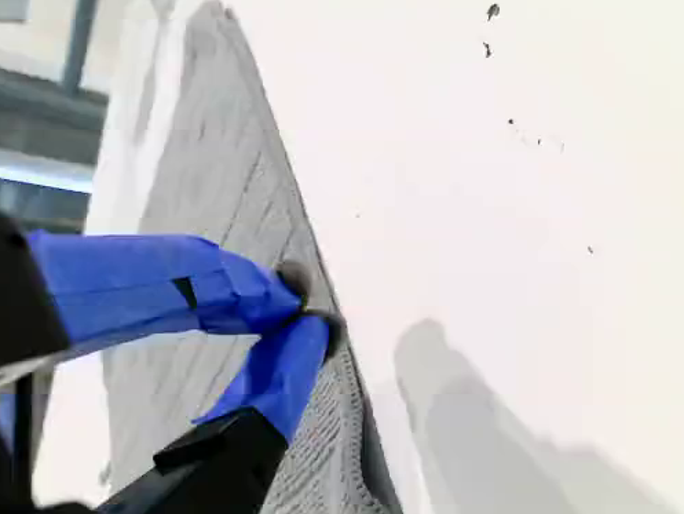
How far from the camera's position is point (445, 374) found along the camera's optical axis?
13.6 cm

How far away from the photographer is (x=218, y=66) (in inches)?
12.10

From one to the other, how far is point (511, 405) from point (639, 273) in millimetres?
36

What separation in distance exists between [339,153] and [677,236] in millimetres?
115

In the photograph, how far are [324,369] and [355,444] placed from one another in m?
0.027

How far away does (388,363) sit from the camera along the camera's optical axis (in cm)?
15.5

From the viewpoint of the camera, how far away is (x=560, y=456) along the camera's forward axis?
0.353ft

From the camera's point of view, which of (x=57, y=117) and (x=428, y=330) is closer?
(x=428, y=330)

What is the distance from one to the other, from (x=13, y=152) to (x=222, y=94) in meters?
2.810

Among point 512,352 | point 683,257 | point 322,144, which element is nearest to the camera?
point 683,257

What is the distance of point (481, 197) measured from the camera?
0.133 m

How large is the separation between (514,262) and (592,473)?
0.041 m

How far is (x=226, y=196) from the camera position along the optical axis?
0.268 meters

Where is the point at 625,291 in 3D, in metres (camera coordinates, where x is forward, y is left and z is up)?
(0.100, -0.046, -0.006)

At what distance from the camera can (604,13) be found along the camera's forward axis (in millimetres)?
110

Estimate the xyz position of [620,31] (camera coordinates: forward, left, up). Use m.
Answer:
(0.107, -0.048, 0.039)

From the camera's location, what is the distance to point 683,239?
0.305 feet

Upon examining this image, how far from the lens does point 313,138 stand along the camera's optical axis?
208mm

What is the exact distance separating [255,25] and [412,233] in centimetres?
16.2

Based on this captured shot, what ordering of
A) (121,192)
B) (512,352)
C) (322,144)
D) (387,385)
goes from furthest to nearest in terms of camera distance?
(121,192), (322,144), (387,385), (512,352)

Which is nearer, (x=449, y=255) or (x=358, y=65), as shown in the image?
(x=449, y=255)

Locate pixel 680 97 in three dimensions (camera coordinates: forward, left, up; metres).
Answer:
(0.096, -0.053, 0.025)

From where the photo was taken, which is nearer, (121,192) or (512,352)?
(512,352)
